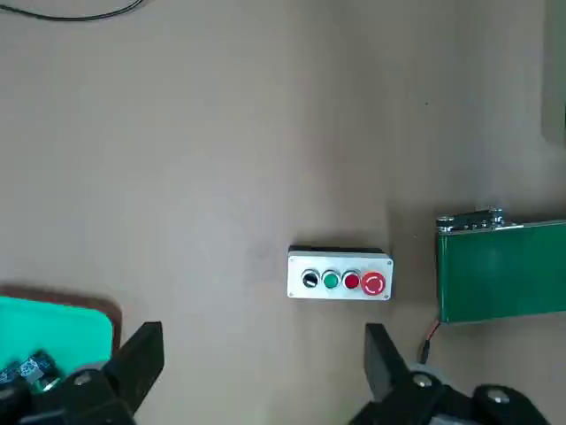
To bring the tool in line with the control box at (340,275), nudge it right.
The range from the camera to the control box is 55.3 cm.
